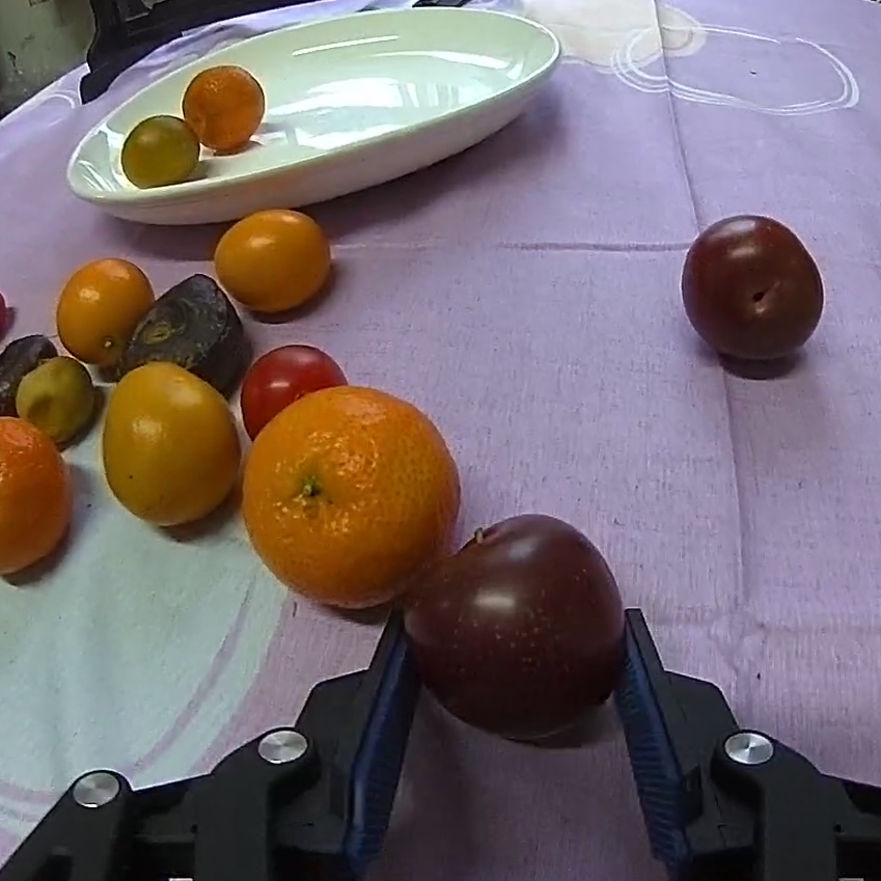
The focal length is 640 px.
Camera's view: is rightward or leftward the way to push the dark red plum so it ends up touching the large orange at (349, 496)?
leftward

Which side of the dark red plum, left or right as the camera sees it, would you poke so that it slides farther from the large orange at (349, 496)?
left

